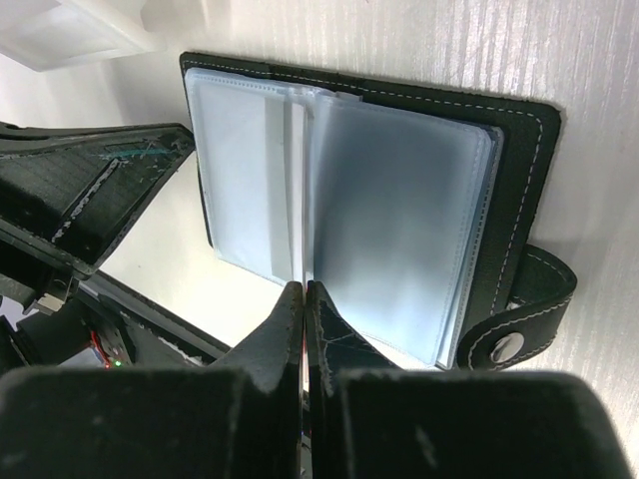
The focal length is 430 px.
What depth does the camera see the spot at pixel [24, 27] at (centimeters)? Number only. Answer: 18.6
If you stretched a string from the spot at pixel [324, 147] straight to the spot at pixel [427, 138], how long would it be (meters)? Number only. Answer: 0.039
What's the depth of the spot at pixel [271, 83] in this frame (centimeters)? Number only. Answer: 15.7
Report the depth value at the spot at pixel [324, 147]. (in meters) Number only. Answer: 0.152
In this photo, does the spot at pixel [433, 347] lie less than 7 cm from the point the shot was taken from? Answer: no
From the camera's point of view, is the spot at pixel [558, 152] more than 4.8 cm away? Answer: yes
